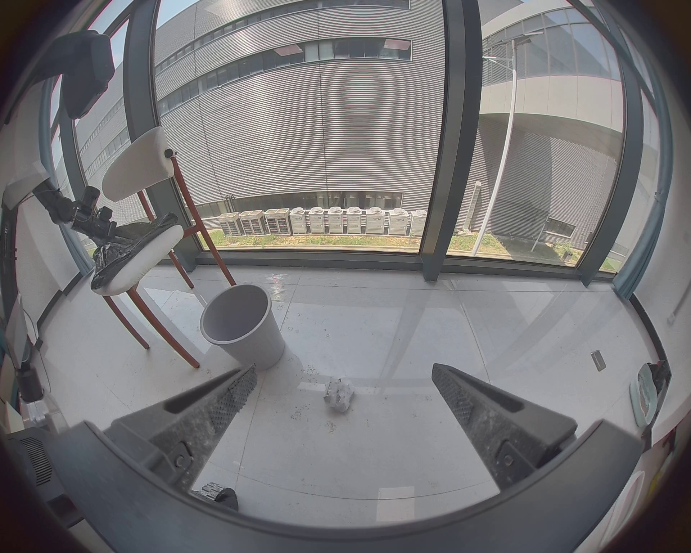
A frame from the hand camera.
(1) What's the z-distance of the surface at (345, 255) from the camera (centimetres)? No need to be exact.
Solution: 101 centimetres
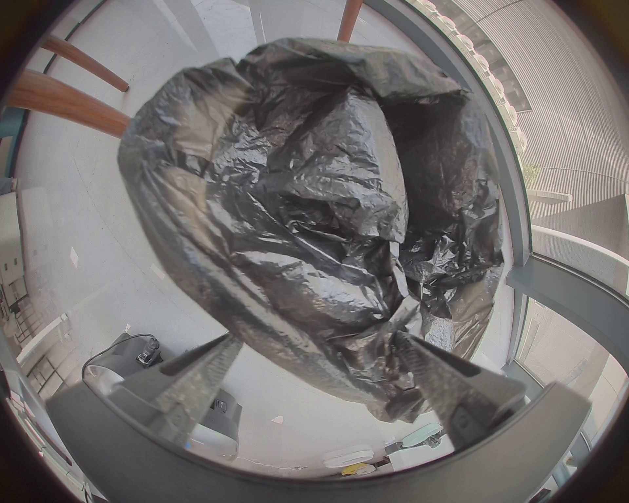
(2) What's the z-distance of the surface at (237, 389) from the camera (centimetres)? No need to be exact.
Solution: 45 centimetres
